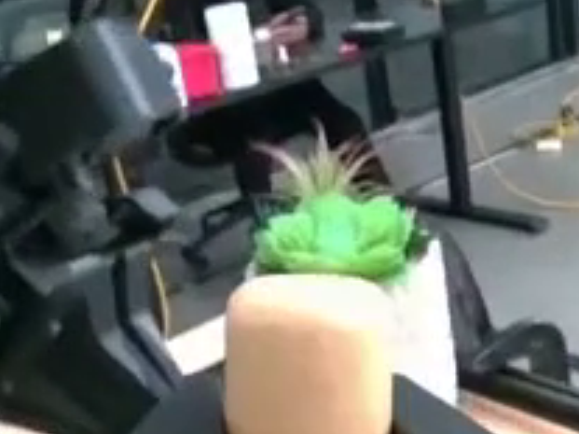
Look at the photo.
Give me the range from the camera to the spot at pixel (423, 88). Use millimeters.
4328 mm
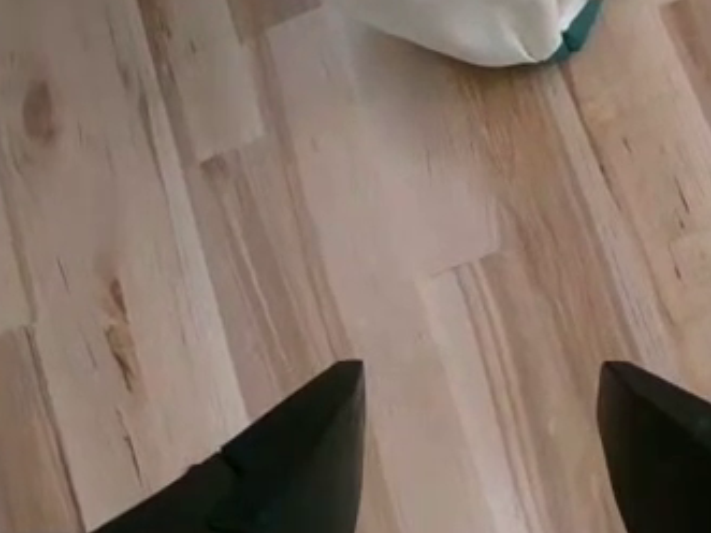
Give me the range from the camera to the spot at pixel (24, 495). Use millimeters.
337 mm
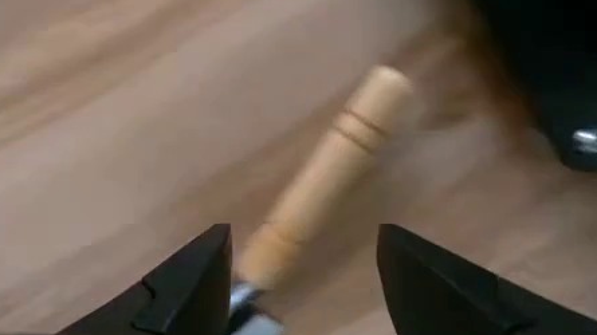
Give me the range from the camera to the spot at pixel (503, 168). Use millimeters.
185 mm
